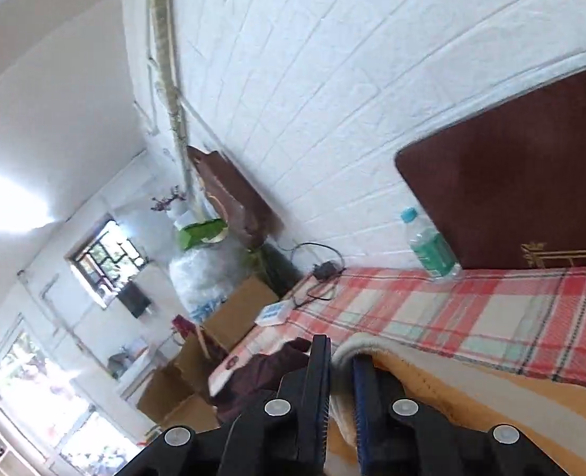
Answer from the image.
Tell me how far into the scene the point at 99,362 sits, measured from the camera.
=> 2.14 m
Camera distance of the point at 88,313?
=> 2.17 m
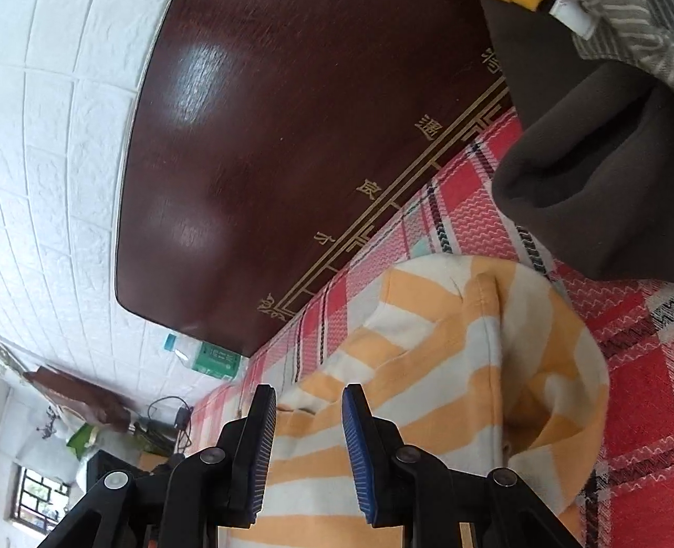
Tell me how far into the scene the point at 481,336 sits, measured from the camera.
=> 0.13 m
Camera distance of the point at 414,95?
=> 0.20 m
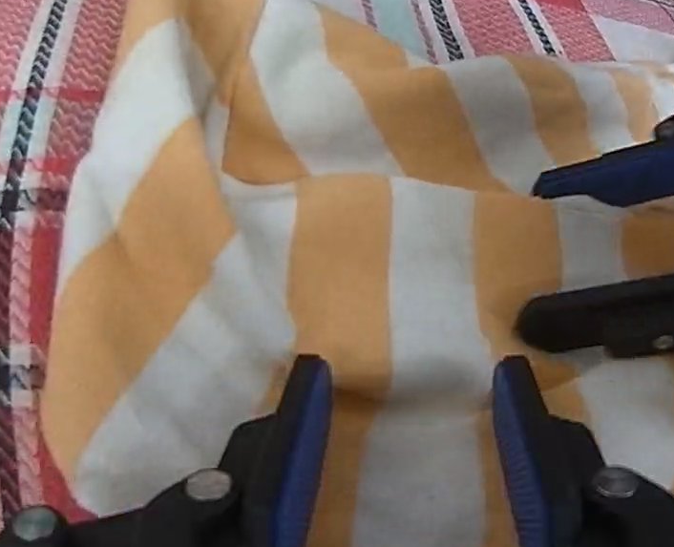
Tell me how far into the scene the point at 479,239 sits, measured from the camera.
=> 0.14 m
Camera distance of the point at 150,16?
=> 0.14 m
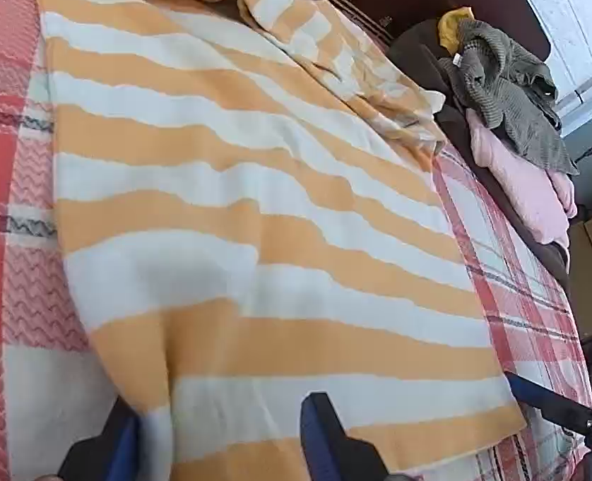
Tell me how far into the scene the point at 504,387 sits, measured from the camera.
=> 0.31 m
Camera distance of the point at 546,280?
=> 0.63 m
